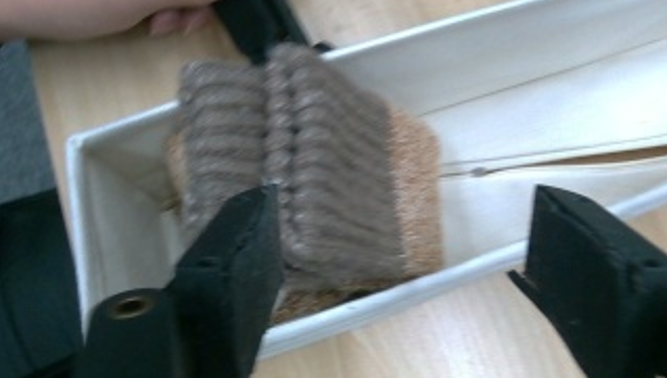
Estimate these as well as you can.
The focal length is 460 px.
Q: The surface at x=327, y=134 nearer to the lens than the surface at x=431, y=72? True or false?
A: True
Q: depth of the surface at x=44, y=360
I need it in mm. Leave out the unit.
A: 298
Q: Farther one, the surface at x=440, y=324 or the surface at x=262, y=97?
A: surface at x=440, y=324
